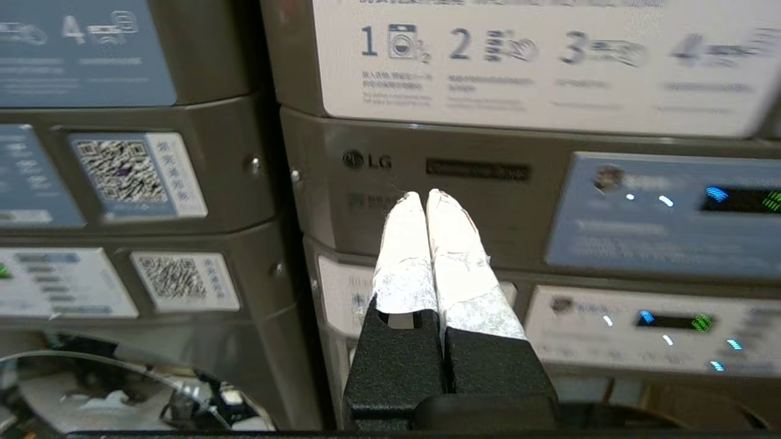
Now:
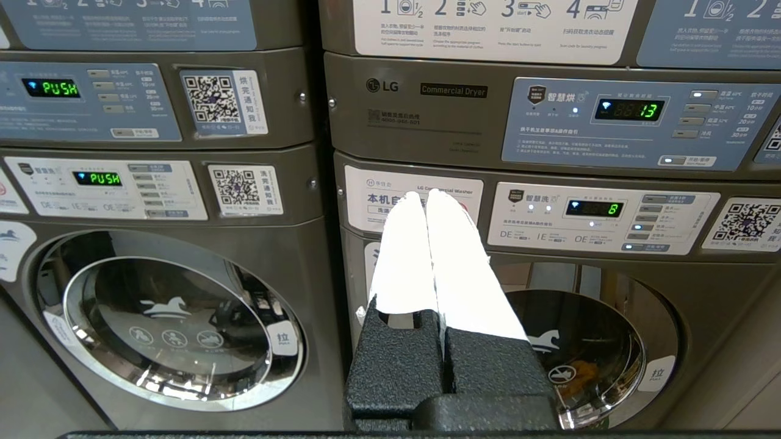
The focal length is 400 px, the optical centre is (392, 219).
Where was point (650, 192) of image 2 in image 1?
[759, 305]
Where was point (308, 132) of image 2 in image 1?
[266, 207]
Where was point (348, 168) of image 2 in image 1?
[322, 261]
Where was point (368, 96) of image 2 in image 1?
[346, 174]
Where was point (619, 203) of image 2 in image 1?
[711, 316]
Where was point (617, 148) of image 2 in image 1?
[721, 250]
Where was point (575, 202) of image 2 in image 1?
[646, 314]
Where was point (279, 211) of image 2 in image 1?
[235, 305]
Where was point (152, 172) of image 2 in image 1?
[52, 262]
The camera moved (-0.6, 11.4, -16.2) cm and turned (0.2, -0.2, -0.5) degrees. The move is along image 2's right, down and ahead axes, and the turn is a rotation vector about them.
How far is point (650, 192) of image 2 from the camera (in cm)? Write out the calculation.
In image 1: (759, 305)
Lens distortion: small
With the camera's turn undone = (759, 305) rotated by (-0.2, 0.2, 0.5) degrees = (761, 310)
Shift in y = 310 − 192 = 118 px
Pixels from centre = 310 − 219 = 91 px
Depth = (focal length × move down − pixels from centre × move ahead) / shift = (400 × 11.4 − 91 × (-16.2)) / 118 = (4560 − (-1474.2)) / 118 = 6034.2 / 118 = 51.1 cm
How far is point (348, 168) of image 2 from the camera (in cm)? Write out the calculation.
In image 1: (322, 261)
Lens distortion: small
With the camera's turn undone = (322, 261) rotated by (-0.2, 0.2, 0.5) degrees = (323, 262)
Shift in y = 262 − 168 = 94 px
Pixels from centre = 262 − 219 = 43 px
Depth = (focal length × move down − pixels from centre × move ahead) / shift = (400 × 11.4 − 43 × (-16.2)) / 94 = (4560 − (-696.6)) / 94 = 5256.6 / 94 = 55.9 cm
